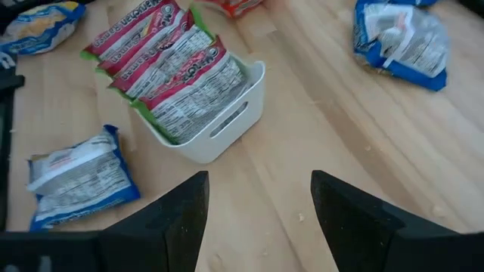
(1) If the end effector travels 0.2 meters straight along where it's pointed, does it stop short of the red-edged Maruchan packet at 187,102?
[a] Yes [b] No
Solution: b
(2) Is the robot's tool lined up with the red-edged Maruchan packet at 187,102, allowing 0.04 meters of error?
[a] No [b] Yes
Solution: a
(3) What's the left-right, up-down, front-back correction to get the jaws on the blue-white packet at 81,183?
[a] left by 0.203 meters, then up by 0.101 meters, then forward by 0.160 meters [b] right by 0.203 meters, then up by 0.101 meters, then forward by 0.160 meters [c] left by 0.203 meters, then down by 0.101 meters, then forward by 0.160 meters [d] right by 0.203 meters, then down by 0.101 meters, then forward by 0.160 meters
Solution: c
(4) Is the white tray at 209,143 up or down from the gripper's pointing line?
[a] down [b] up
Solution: a
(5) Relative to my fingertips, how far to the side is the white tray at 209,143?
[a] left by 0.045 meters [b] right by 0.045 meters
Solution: a
